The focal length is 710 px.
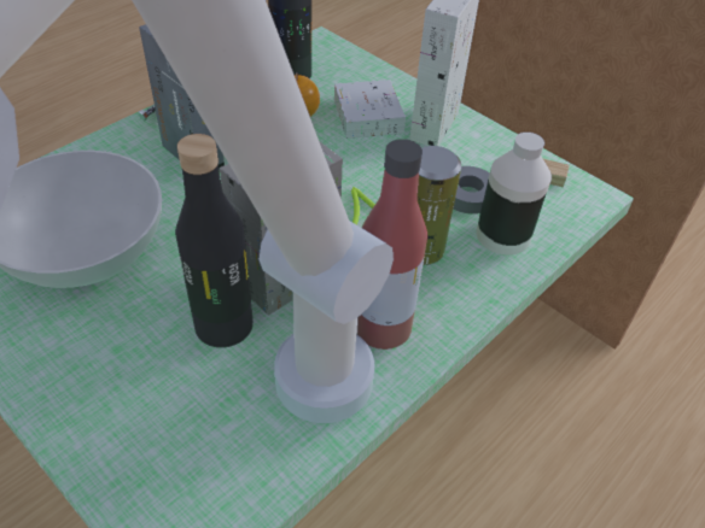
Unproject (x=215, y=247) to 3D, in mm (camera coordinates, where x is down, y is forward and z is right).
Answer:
(-14, 610, -118)

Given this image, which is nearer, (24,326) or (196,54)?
(196,54)

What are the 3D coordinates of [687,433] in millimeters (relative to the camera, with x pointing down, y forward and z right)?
(335, 1391, 663)

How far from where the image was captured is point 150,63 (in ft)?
2.714

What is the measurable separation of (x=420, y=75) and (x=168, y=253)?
377mm

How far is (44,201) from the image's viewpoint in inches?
31.82

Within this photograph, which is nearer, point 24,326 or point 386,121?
point 24,326

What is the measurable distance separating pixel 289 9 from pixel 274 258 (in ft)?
1.730

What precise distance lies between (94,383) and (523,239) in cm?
47.9

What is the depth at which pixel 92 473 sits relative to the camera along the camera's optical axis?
24.29 inches

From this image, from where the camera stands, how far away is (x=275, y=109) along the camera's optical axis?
0.368 metres

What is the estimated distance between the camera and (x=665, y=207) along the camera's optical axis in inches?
49.35

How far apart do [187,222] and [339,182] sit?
0.161 m

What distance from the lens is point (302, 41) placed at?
0.990m

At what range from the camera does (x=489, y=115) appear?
1435 millimetres

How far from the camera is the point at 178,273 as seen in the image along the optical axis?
0.778 metres

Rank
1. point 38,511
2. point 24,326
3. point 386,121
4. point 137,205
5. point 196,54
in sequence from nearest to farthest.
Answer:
point 196,54, point 24,326, point 137,205, point 386,121, point 38,511
